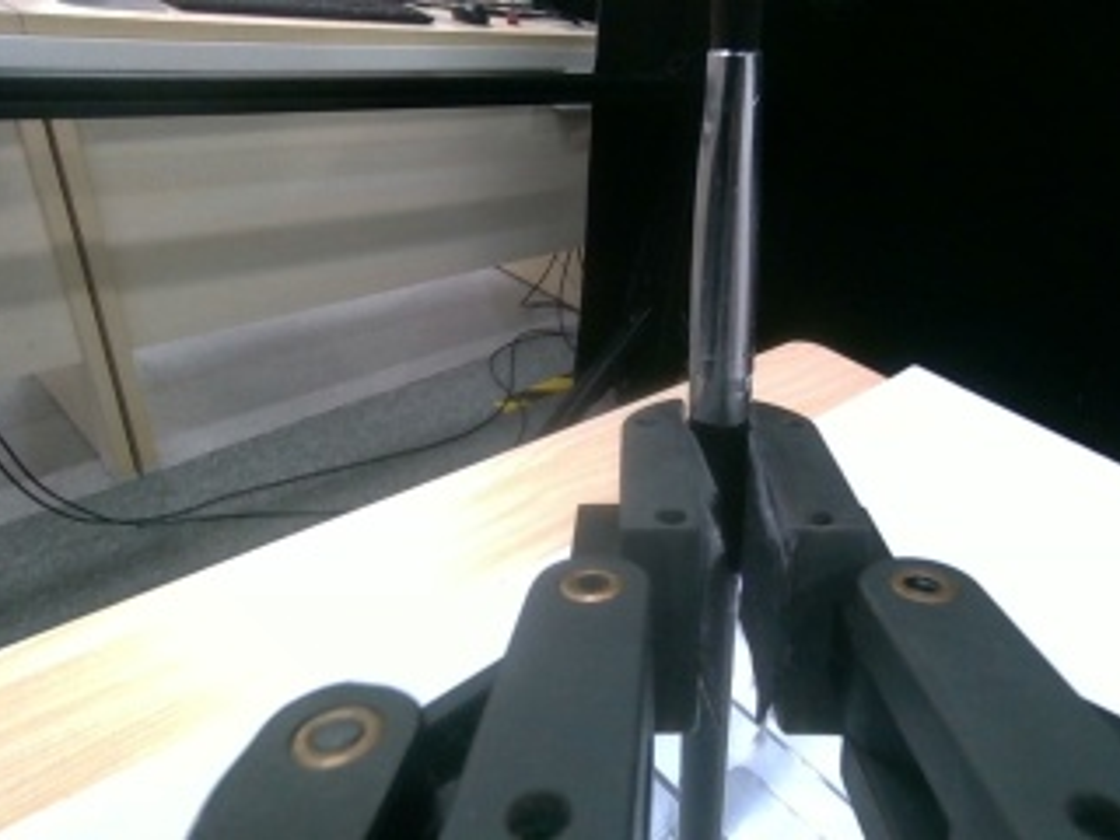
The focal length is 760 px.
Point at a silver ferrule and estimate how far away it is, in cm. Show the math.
Location: (726, 215)
Opposite edges: (720, 425), (726, 50)
Apparent span = sqrt((726 - 720)**2 + (425 - 50)**2) = 375 px
Physical span ~ 4.4 cm
Depth = focal length * physical span / apparent span = 760 * 4.4 / 375 = 8.9 cm
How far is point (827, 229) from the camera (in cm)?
124.8
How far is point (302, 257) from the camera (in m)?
1.383
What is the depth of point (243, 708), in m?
0.300
